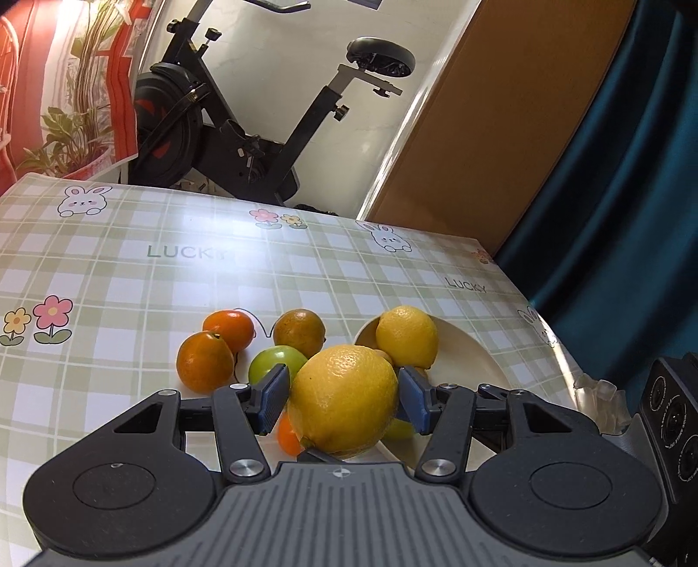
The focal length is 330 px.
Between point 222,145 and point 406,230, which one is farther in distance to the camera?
point 222,145

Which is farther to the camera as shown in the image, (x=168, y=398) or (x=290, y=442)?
(x=290, y=442)

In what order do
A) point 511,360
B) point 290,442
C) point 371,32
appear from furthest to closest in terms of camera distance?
point 371,32, point 511,360, point 290,442

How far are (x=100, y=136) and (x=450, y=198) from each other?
102.6 cm

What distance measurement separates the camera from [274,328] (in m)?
0.266

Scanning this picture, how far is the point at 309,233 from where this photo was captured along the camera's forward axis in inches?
17.18

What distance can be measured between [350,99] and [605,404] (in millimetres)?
1200

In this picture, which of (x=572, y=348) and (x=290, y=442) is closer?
(x=290, y=442)

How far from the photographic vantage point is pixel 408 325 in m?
0.284

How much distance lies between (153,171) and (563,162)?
4.189 feet

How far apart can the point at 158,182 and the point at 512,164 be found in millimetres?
1146

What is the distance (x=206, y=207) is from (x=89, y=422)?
1.010ft

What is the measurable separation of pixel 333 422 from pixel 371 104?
121.7 cm

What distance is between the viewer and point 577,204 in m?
0.542

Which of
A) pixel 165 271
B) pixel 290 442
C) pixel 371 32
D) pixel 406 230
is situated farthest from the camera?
pixel 371 32

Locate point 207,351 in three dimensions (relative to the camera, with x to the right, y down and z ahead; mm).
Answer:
(-90, 37, 201)

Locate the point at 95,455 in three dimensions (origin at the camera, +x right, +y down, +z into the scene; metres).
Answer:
(-0.056, 0.036, 0.051)

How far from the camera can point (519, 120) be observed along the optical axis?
1.722 feet

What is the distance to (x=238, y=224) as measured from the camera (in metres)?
0.390

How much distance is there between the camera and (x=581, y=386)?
1.260 feet

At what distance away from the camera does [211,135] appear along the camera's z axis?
3.141ft

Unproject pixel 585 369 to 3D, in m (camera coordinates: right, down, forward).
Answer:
(0.464, 0.140, 0.485)

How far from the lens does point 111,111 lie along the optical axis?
0.713 m
